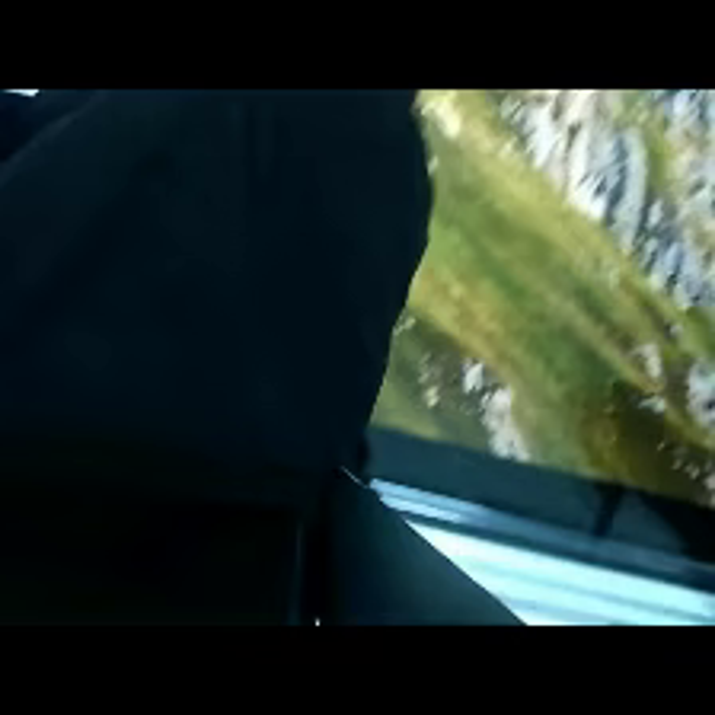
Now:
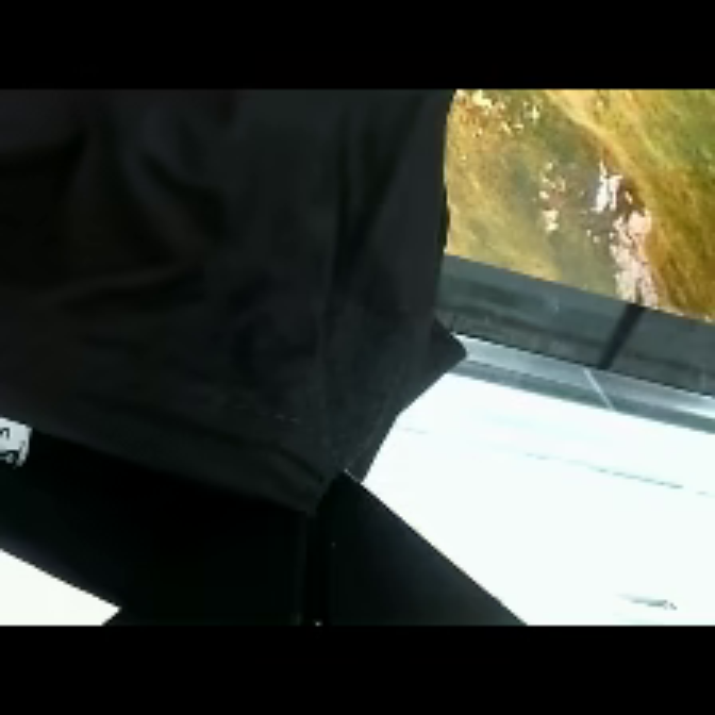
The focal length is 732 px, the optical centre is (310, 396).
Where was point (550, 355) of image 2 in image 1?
[463, 498]
